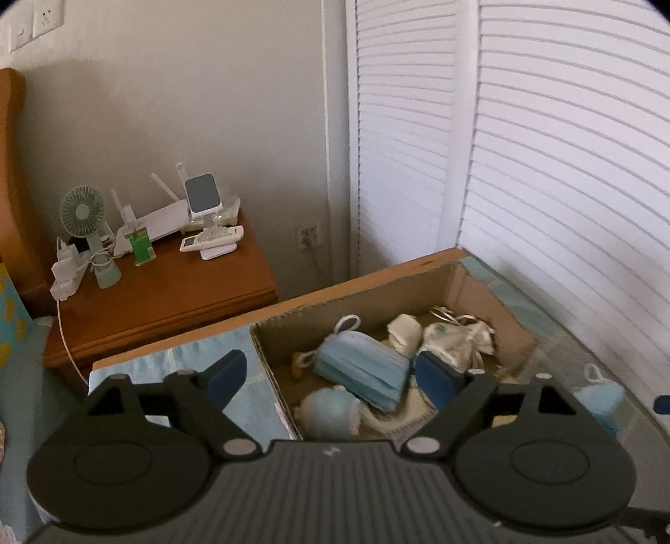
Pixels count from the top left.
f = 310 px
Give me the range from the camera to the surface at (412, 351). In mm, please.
290 mm
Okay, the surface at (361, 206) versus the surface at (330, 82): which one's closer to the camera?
the surface at (330, 82)
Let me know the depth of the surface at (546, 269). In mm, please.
350 mm
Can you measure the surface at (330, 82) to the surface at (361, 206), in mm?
371 mm
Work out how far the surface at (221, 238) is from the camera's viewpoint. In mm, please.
595 mm
